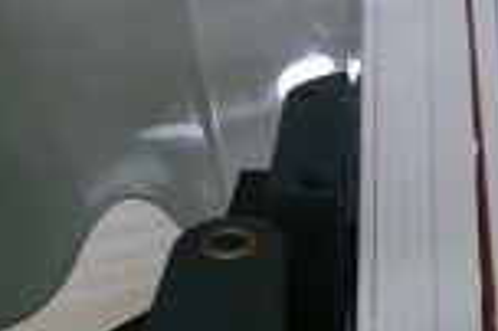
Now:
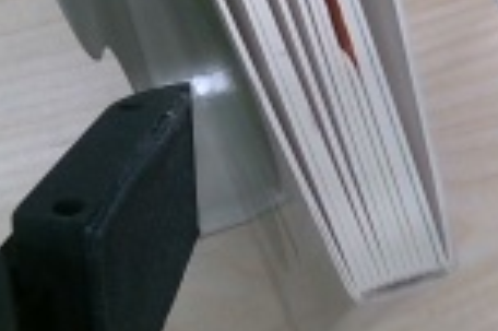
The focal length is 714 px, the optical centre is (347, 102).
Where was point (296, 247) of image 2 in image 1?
out of view
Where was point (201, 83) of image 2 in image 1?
hidden
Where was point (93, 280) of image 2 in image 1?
on the gripper
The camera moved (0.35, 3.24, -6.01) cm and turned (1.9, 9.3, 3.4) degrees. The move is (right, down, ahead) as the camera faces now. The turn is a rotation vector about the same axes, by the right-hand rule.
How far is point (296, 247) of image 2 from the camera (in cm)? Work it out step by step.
In image 1: out of view, so can't triangulate
Estimated depth ≈ 22.9 cm
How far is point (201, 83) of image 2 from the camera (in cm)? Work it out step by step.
In image 1: hidden, so can't triangulate
Estimated depth ≈ 24.8 cm
